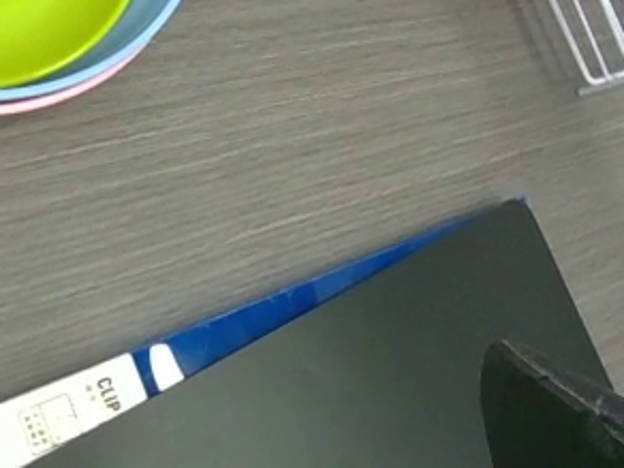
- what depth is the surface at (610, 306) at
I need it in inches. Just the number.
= 17.9
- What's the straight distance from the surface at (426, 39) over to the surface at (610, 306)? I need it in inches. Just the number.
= 6.8
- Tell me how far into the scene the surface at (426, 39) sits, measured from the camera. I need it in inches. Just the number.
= 17.5
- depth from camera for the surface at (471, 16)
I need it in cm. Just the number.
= 46.6
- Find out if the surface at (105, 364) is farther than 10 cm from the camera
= yes
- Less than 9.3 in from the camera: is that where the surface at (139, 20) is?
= no
